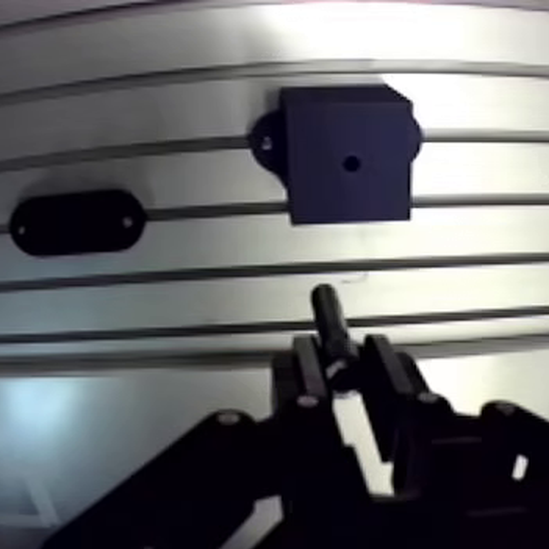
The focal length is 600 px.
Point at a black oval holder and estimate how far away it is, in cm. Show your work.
Location: (75, 221)
Edge pixels: (75, 191), (80, 253)
Span in pixels = √((80 - 75)² + (253 - 191)²) = 62 px
Physical span ≈ 4.6 cm
Depth = focal length × physical span / span in pixels = 600 × 4.6 / 62 = 44.5 cm
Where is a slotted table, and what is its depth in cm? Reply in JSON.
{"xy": [543, 251], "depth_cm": 43.6}
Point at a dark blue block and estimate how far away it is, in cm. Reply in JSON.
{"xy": [346, 154], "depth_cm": 33.7}
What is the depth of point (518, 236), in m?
0.431
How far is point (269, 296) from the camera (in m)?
0.463
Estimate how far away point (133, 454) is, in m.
0.535
